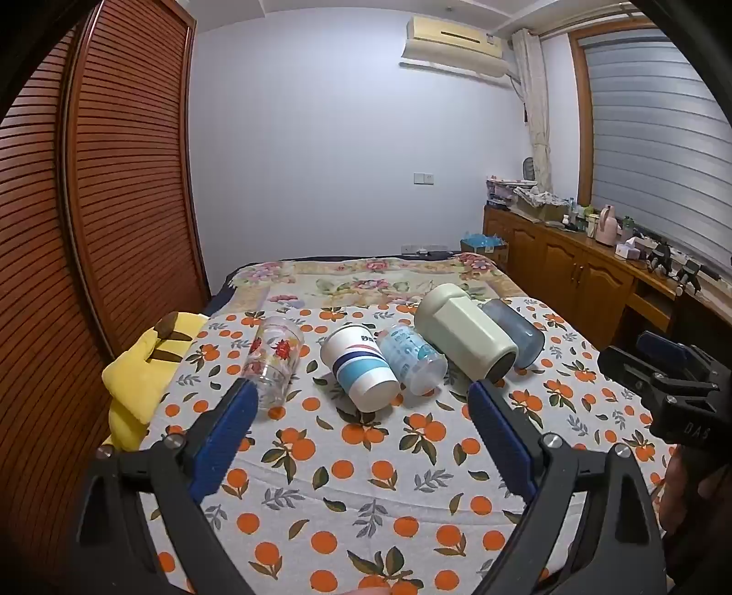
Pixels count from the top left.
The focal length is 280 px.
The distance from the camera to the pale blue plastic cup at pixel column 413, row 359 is 30.1 centimetres.
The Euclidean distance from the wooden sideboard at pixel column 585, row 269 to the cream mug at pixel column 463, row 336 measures 145.1 centimetres.
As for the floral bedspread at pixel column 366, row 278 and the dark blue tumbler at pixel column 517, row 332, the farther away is the floral bedspread.
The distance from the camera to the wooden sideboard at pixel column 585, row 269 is 120.7 centimetres.
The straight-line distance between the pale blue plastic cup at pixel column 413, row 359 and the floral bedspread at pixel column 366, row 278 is 101.6 centimetres.
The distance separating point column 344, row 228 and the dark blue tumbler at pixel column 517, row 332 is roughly 199.6 centimetres.
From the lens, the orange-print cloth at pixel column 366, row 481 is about 21.6 centimetres away.
